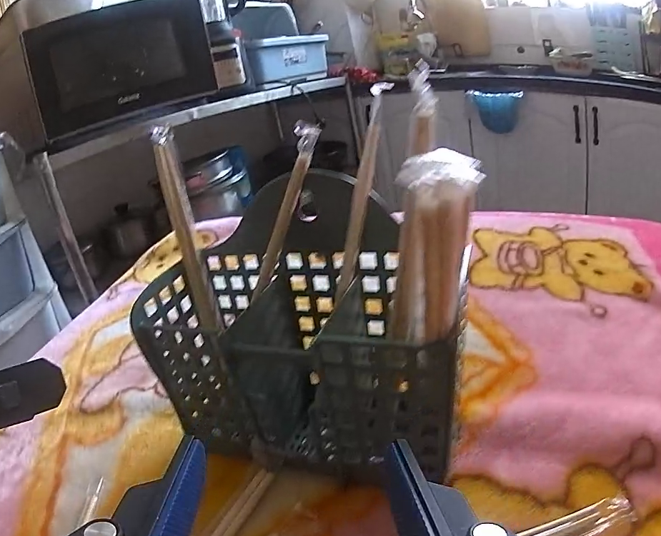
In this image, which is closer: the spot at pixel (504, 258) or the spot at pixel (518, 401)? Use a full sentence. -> Between the spot at pixel (504, 258) and the spot at pixel (518, 401), the lens is nearest to the spot at pixel (518, 401).
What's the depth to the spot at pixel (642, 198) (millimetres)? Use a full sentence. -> The spot at pixel (642, 198) lies at roughly 1170 mm from the camera.
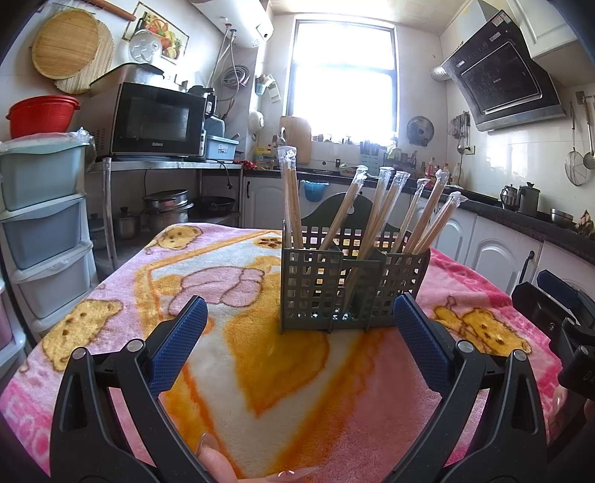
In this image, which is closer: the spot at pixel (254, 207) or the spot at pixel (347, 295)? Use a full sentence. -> Between the spot at pixel (254, 207) and the spot at pixel (347, 295), the lens is nearest to the spot at pixel (347, 295).
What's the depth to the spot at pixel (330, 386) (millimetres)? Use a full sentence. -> The spot at pixel (330, 386) lies at roughly 180 mm from the camera.
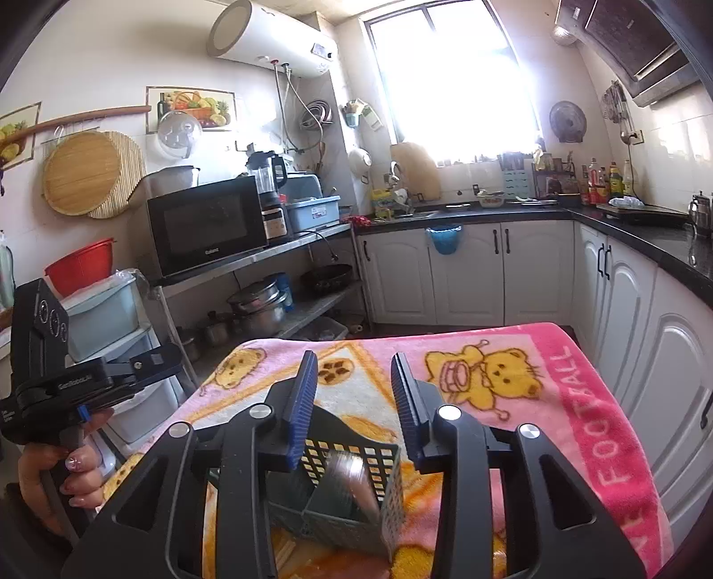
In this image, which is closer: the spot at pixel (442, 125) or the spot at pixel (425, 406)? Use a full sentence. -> Between the spot at pixel (442, 125) and the spot at pixel (425, 406), the lens is nearest to the spot at pixel (425, 406).
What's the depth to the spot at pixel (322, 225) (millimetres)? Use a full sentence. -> The spot at pixel (322, 225) lies at roughly 1458 mm from the camera.
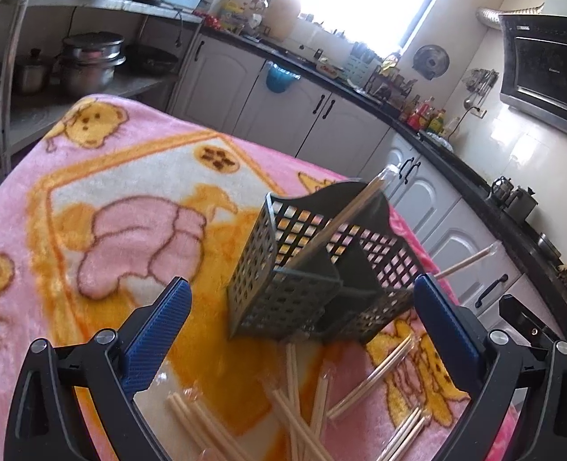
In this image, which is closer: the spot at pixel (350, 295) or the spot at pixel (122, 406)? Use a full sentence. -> Between the spot at pixel (350, 295) and the spot at pixel (122, 406), the lens is nearest to the spot at pixel (122, 406).
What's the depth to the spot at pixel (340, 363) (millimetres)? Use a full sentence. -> The spot at pixel (340, 363) lies at roughly 274 mm from the camera.
